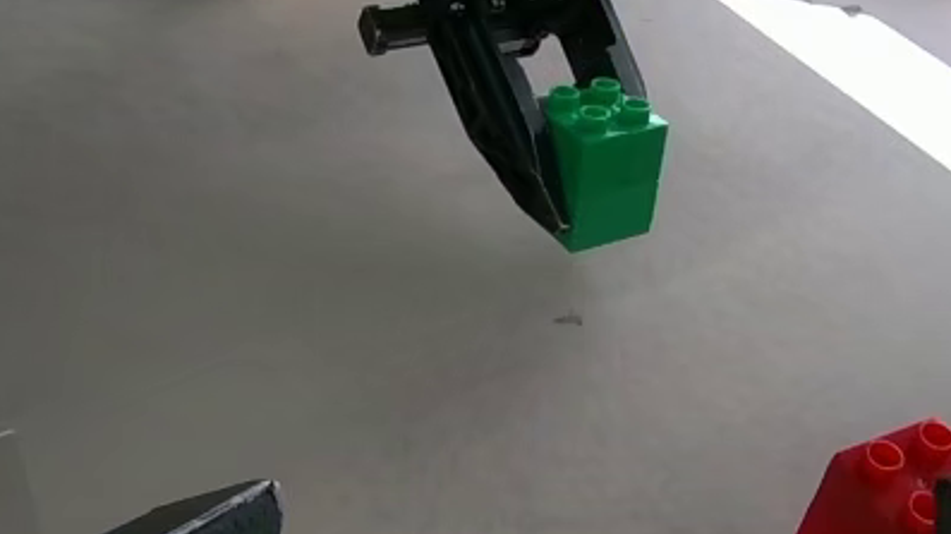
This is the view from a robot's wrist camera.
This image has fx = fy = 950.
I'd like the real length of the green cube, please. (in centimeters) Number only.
4.7
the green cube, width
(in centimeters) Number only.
3.0
